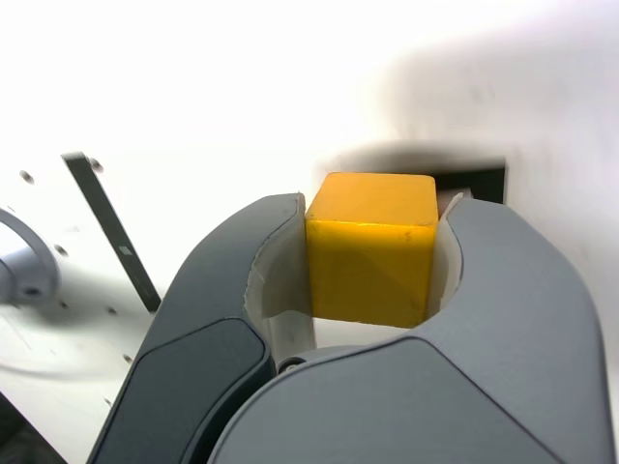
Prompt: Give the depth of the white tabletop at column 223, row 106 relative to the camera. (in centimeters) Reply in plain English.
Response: From the viewpoint of this photo, the white tabletop at column 223, row 106 is 22.4 centimeters away.

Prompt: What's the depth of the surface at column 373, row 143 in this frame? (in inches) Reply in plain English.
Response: Seen from the camera, the surface at column 373, row 143 lies at a depth of 8.7 inches.

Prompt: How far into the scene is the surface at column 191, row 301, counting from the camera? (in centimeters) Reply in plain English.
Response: In this image, the depth of the surface at column 191, row 301 is roughly 8.1 centimeters.

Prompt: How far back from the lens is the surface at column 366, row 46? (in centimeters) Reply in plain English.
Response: From where the picture was taken, the surface at column 366, row 46 is about 19.4 centimeters away.

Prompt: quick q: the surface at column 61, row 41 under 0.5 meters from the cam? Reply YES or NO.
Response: YES

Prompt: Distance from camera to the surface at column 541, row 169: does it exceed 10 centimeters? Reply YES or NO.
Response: YES

